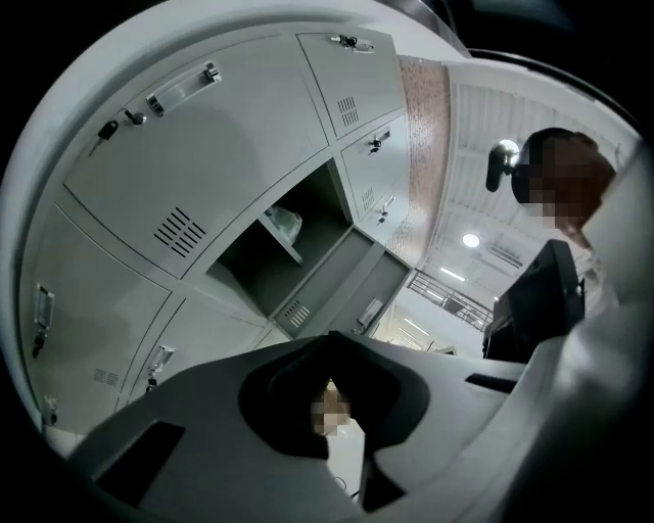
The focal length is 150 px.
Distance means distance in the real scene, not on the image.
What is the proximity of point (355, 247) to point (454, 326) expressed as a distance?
5029 millimetres

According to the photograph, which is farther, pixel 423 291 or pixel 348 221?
pixel 423 291

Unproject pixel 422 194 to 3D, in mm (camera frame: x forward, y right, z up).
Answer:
(2191, 1543, 1084)

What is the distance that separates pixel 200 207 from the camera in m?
0.203

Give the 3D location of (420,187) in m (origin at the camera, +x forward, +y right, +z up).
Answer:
(2.003, 1.391, 1.106)

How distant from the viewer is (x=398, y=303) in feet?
14.878

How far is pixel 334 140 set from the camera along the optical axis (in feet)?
1.044

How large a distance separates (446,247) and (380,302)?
536.6 centimetres

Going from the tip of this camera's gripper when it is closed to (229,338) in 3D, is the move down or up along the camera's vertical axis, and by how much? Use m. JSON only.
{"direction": "down", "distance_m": 0.163}

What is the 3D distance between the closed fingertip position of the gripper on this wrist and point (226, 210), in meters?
0.268

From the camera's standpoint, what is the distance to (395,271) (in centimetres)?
48.6

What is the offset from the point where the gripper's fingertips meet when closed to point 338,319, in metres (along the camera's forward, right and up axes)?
(0.342, 0.023, -0.126)

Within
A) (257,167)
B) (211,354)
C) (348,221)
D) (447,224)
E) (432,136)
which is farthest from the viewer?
(447,224)

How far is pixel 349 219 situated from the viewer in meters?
0.520

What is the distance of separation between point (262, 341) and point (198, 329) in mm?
230

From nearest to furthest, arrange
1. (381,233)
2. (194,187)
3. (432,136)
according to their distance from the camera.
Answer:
(194,187) < (381,233) < (432,136)

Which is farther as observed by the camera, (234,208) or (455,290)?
(455,290)

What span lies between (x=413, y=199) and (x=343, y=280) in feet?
6.965

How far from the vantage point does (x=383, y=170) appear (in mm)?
512

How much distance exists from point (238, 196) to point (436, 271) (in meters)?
6.193

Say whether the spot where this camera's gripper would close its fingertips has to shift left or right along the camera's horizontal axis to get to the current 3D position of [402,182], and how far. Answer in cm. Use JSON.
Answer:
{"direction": "right", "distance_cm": 34.9}

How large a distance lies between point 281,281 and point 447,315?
16.785ft

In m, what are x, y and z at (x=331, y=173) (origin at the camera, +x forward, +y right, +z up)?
(0.384, 0.009, 0.236)

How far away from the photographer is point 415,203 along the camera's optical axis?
2.105 m

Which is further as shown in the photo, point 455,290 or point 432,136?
point 455,290

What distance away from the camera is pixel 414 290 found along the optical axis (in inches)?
177.43

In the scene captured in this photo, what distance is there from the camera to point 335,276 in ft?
1.605
